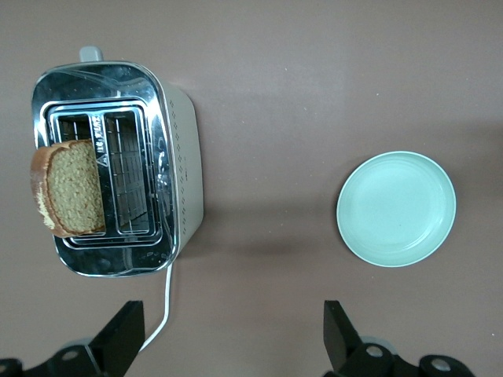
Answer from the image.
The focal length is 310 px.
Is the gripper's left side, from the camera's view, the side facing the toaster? yes
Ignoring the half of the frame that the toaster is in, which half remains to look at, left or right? right
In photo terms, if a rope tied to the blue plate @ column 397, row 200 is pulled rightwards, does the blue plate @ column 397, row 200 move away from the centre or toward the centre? away from the centre
